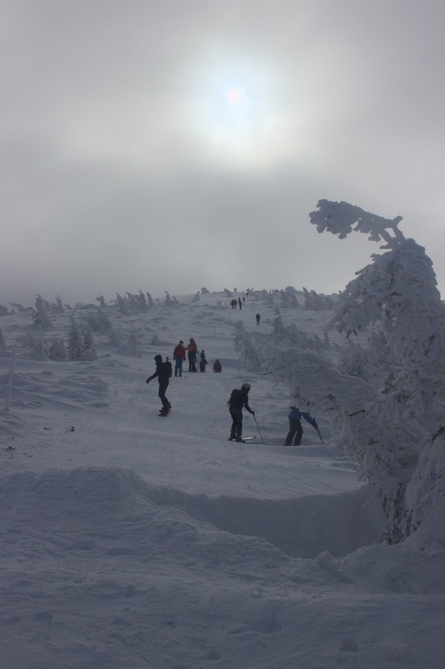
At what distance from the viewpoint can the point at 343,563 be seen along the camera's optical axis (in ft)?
14.3

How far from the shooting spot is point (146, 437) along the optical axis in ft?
32.8

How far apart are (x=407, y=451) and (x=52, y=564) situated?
382 centimetres

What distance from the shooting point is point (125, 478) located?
5.13m

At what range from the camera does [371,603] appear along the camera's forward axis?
11.1ft

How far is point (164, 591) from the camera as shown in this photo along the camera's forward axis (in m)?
3.37

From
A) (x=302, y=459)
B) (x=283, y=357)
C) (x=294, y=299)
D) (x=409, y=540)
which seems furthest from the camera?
(x=294, y=299)

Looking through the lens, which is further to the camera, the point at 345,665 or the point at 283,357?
the point at 283,357

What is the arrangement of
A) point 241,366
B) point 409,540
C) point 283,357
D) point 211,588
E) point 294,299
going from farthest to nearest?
point 294,299
point 241,366
point 283,357
point 409,540
point 211,588

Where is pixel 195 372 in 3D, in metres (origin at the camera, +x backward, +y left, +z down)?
(-23.75, 1.35, 1.91)

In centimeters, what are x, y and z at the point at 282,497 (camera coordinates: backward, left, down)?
(-635, -81, 220)

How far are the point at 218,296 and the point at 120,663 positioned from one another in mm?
65664

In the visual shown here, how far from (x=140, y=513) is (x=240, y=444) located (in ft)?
20.3

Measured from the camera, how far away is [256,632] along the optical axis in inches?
120

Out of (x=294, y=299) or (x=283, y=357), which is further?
(x=294, y=299)

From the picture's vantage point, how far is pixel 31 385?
559 inches

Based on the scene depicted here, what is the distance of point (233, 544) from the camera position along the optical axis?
14.3 ft

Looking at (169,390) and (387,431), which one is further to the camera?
(169,390)

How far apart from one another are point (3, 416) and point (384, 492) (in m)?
7.44

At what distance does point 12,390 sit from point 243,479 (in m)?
8.28

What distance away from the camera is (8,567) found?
139 inches

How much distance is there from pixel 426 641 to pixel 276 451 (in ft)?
24.9

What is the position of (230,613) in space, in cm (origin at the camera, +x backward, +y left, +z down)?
(-322, -6, 191)
